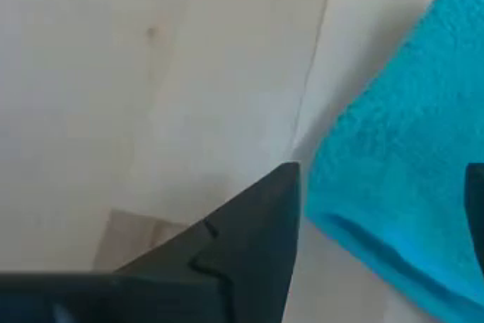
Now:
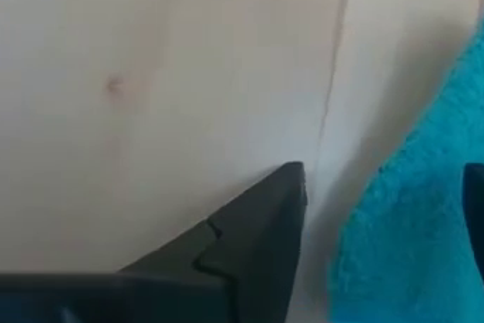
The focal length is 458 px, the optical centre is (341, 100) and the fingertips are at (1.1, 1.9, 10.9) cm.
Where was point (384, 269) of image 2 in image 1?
[347, 175]
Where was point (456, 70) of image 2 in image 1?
[411, 35]
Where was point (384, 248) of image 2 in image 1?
[350, 164]
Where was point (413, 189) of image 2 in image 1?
[374, 122]
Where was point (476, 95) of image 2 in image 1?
[424, 56]
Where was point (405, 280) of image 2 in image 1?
[363, 184]
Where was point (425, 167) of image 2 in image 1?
[383, 107]
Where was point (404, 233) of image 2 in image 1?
[364, 152]
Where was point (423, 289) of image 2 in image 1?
[376, 192]
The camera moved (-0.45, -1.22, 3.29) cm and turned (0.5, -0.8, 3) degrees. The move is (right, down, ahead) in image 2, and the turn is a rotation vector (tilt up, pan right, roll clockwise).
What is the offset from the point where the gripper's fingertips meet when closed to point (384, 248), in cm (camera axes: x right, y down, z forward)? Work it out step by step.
Same point in image 1: (350, 164)
Lens distortion: small
Without the rotation = (350, 164) rotated by (-0.5, 0.8, -3) degrees = (360, 167)
Parallax in y = 167 − 248 = -81 px
Pixels from centre = 167 − 100 = 67 px
Depth = (focal length × move down − pixels from centre × move ahead) / parallax = (458 × (-1.22) − 67 × 3.29) / (-81) = (-558.76 − 220.43) / (-81) = -779.19 / (-81) = 9.6 cm
Right of the camera = (x − centre x) × depth / focal length = (384 − 341) × 9.6 / 458 = 0.9 cm
Down from the camera = (y − centre y) × depth / focal length = (248 − 100) × 9.6 / 458 = 3.1 cm
From the fingertips = (right, down, depth) − fingertips = (0.9, 3.1, 9.6) − (1.1, 1.9, 10.9) = (-0.2, 1.2, -1.3) cm
Is that point where the fingertips would close? yes
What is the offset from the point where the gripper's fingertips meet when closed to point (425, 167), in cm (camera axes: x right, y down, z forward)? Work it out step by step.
Same point in image 1: (383, 107)
Lens distortion: small
Without the rotation = (383, 107) rotated by (-0.5, 0.8, -3) degrees = (390, 109)
Parallax in y = 109 − 167 = -58 px
Pixels from centre = 109 − 100 = 9 px
Depth = (focal length × move down − pixels from centre × move ahead) / parallax = (458 × (-1.22) − 9 × 3.29) / (-58) = (-558.76 − 29.61) / (-58) = -588.37 / (-58) = 10.1 cm
Right of the camera = (x − centre x) × depth / focal length = (425 − 341) × 10.1 / 458 = 1.9 cm
Down from the camera = (y − centre y) × depth / focal length = (167 − 100) × 10.1 / 458 = 1.5 cm
From the fingertips = (right, down, depth) − fingertips = (1.9, 1.5, 10.1) − (1.1, 1.9, 10.9) = (0.8, -0.4, -0.8) cm
Is that point where the fingertips would close? yes
